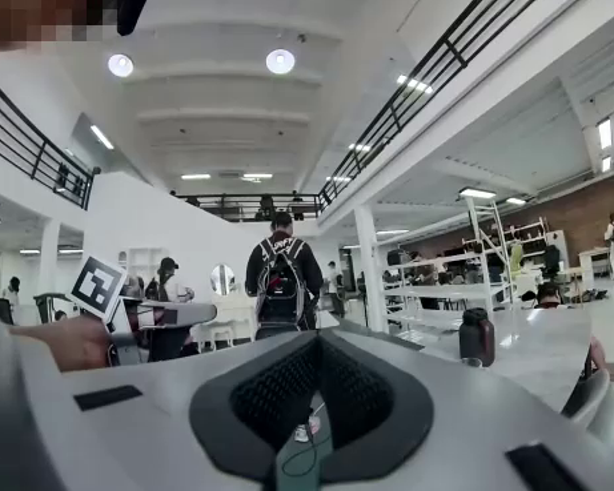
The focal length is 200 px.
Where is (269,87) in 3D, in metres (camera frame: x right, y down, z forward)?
(-1.355, -5.458, 5.768)

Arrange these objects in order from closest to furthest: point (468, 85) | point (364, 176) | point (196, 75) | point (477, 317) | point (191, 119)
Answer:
point (477, 317) → point (468, 85) → point (364, 176) → point (196, 75) → point (191, 119)

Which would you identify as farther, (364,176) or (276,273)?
(364,176)

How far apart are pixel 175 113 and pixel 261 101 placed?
3430mm

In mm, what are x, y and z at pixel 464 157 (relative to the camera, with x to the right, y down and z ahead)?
(2964, -1636, 2976)

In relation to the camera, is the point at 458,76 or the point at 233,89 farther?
the point at 233,89

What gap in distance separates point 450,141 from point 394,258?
88.43 inches

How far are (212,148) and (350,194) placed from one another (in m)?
7.326

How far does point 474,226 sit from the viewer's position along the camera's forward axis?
6.017 ft

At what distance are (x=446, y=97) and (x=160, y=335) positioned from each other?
3123 millimetres

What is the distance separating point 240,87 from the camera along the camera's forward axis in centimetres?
562.0

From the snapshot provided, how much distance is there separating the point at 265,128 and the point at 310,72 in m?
3.042

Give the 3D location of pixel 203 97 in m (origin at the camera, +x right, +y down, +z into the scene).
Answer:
(-3.829, -5.268, 5.790)

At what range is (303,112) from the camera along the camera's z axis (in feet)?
23.086

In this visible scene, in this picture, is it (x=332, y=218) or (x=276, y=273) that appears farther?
(x=332, y=218)

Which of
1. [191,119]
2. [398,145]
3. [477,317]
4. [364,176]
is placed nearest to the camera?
[477,317]

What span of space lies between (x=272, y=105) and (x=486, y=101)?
723.9cm

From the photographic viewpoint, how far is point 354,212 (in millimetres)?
4772

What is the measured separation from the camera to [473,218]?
1846mm

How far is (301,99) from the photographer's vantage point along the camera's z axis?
6.402 metres

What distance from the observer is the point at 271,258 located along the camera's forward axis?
1531mm

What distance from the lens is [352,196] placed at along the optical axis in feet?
15.487

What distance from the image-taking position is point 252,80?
541.9 cm
